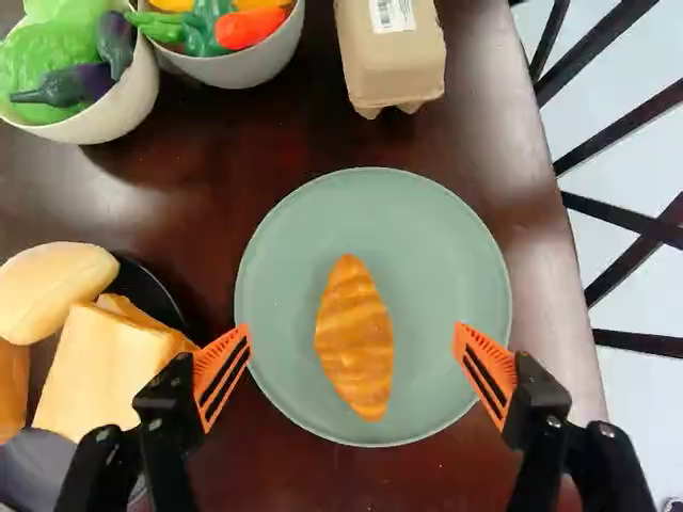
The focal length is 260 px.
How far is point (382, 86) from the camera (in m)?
0.234
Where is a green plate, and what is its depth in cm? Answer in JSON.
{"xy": [453, 250], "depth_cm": 24.9}
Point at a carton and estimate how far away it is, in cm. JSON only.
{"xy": [394, 53], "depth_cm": 21.9}
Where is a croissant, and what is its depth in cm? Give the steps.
Location: (354, 337)
Edge pixels: (354, 256), (354, 411)
Apparent span = 411 − 256 = 155 px
Actual span ≈ 13.1 cm
Distance from the camera = focal length × actual span ÷ apparent span = 260 × 13.1 ÷ 155 = 22.0 cm
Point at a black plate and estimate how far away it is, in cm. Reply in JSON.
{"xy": [149, 291], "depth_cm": 25.0}
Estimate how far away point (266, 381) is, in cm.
22.9
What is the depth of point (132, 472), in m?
0.104
